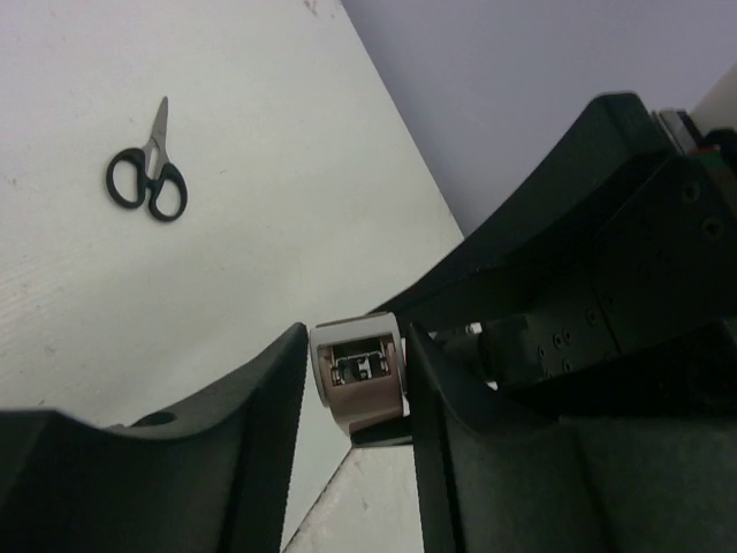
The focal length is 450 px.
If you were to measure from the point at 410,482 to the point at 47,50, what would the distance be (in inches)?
18.61

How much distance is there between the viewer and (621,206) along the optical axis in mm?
119

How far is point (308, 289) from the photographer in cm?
43.6

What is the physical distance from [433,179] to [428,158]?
4.0 cm

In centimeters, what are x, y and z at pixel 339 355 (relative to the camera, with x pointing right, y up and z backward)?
(-1.1, -2.3, -13.6)

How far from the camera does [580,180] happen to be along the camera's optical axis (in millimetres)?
112

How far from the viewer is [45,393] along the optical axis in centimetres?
25.0

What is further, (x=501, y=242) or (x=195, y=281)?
(x=195, y=281)

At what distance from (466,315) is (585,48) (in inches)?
23.98

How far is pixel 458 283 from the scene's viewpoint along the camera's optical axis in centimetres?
14.2

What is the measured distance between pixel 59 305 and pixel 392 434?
235mm

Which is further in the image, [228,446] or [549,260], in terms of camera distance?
[549,260]

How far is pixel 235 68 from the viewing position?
45.2cm

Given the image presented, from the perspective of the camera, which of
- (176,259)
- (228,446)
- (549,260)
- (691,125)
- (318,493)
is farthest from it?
(318,493)

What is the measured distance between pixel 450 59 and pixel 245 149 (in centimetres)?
41.4

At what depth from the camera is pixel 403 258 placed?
1.929 feet

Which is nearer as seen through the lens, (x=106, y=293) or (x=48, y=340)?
(x=48, y=340)

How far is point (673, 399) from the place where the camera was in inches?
3.64

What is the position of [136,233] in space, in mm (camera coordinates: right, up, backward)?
(-171, 33, -319)

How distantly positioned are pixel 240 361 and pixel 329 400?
0.788 feet

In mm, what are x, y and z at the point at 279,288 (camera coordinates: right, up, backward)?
(-87, -8, -408)

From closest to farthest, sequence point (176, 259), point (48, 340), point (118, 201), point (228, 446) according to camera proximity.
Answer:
1. point (228, 446)
2. point (48, 340)
3. point (118, 201)
4. point (176, 259)

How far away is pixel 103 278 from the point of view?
0.293 meters
